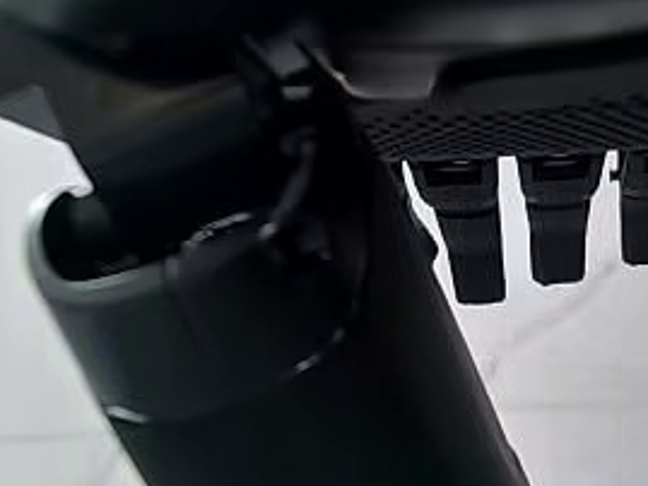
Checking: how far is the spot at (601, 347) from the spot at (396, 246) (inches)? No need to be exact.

28 in

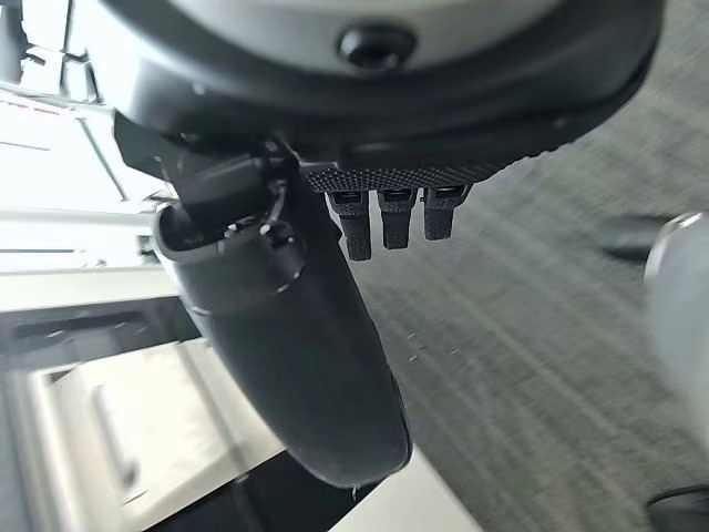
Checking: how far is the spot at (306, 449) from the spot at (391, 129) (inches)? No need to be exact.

3 in

